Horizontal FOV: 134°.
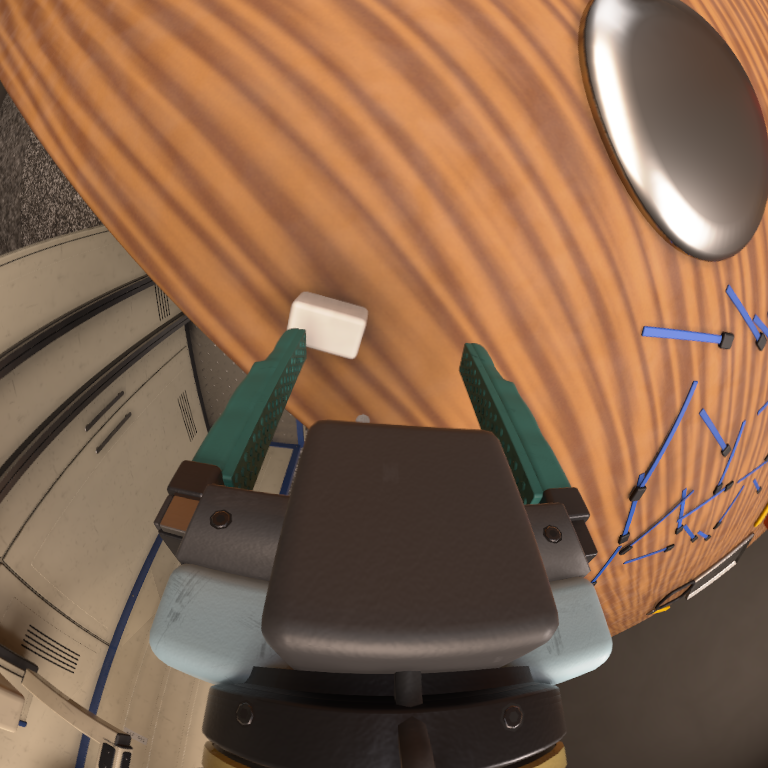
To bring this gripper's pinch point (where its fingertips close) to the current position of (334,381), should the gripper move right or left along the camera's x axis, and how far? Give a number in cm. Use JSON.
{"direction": "left", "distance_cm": 4.0}

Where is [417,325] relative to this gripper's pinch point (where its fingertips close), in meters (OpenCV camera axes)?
(0.024, -0.025, 0.067)

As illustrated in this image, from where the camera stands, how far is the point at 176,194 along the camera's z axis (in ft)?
0.589

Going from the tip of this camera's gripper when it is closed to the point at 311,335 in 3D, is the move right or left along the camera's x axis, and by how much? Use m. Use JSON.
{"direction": "left", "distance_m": 0.047}

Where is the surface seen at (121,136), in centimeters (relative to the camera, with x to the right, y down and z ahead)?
(-20.9, -19.7, 14.6)

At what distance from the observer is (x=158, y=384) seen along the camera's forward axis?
0.698m

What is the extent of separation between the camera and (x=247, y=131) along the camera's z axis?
0.529ft

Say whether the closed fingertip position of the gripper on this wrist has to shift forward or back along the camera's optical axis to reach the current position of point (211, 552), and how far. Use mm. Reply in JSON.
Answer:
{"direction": "back", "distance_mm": 120}

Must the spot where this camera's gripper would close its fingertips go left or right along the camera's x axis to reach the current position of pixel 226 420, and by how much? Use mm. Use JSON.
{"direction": "left", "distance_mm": 50}

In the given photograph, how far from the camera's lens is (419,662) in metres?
0.024

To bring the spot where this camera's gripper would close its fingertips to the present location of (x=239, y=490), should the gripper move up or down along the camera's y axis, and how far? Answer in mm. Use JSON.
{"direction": "down", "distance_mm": 40}

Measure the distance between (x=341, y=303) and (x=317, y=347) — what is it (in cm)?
3.5

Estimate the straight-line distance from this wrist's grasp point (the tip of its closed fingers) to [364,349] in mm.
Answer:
79

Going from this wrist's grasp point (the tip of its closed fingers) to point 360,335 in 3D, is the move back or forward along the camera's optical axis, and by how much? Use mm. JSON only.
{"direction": "forward", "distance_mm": 41}

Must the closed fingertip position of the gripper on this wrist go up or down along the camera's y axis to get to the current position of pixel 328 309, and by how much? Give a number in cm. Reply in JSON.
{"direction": "up", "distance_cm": 2.9}

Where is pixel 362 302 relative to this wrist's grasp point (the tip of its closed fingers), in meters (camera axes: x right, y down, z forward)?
(-0.016, -0.040, 0.059)

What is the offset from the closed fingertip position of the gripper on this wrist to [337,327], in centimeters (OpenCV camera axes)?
(-3.0, -1.8, 3.7)

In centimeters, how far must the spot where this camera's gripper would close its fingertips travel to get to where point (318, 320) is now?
5.9

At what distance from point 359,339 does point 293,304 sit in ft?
0.158

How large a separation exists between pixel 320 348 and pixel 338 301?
0.036m
